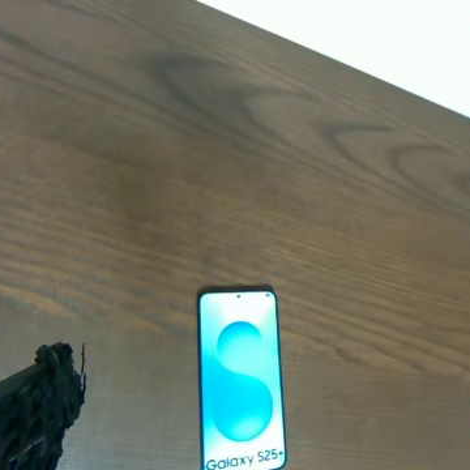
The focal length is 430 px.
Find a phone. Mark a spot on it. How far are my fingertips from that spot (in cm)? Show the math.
Where the fingertips would meet: pixel (279, 385), depth ≈ 9.5 cm
Phone: pixel (242, 380), depth ≈ 37.4 cm
Ahead = object depth - fingertip depth = 37.4 - 9.5 = 27.9 cm
Right of the fingertips ≈ -3.6 cm
Down from the fingertips ≈ 9.4 cm
Total distance = √(ahead² + right² + down²) = √(27.9² + (-3.6)² + 9.4²) = 29.7 cm
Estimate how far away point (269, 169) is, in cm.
44.3
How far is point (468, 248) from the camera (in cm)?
52.8
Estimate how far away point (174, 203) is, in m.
0.40
